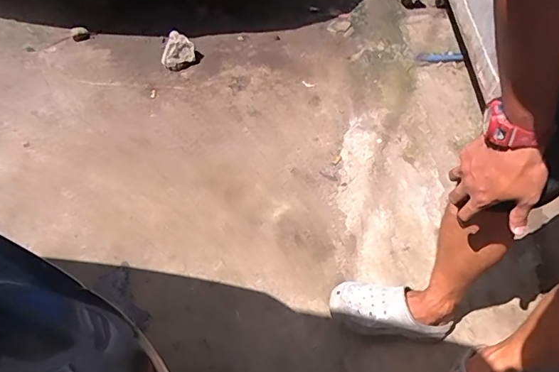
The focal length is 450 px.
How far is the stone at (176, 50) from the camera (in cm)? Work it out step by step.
Endpoints: (174, 30), (174, 71)
Actual size ≈ 14.5 cm
Size in the image = 71 - 30 = 41 px
Distance from the camera = focal length × actual size / size in the image = 450 × 14.5 / 41 = 159.1 cm
